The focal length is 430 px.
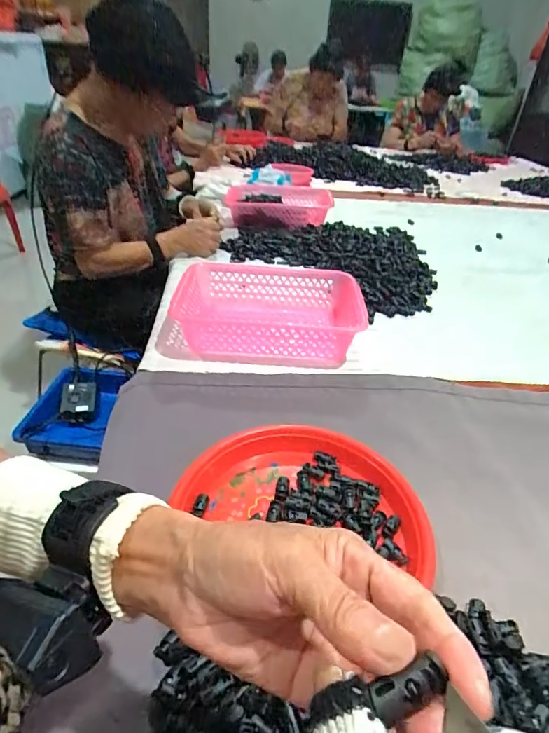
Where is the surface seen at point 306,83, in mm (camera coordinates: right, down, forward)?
(166, -1470, 2237)

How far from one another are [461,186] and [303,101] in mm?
997

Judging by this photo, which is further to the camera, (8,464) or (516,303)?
(516,303)

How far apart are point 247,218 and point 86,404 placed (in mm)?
674

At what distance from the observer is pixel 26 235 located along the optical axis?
7.463 ft

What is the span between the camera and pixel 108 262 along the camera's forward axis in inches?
36.87

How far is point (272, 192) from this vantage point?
4.415ft

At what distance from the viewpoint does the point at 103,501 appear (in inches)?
9.35

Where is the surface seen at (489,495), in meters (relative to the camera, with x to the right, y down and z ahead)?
(0.256, 0.153, 0.511)

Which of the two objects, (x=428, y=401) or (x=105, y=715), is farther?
(x=428, y=401)

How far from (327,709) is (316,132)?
2.761 metres

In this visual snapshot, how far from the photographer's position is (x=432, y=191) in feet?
5.926

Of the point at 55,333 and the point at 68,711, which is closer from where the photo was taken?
the point at 68,711

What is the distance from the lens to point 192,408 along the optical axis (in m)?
0.605

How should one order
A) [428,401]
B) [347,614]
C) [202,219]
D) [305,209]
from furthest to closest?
[305,209]
[202,219]
[428,401]
[347,614]

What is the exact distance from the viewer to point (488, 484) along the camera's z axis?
1.718 ft

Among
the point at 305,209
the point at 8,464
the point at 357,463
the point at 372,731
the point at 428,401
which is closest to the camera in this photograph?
the point at 372,731

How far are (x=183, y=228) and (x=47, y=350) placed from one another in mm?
487

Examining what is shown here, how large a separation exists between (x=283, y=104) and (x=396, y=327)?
215.9 centimetres

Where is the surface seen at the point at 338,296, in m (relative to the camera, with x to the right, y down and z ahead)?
(0.121, -0.132, 0.813)

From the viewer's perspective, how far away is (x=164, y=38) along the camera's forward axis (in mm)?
827

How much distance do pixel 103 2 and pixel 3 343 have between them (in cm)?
151.8

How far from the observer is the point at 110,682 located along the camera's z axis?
1.089ft
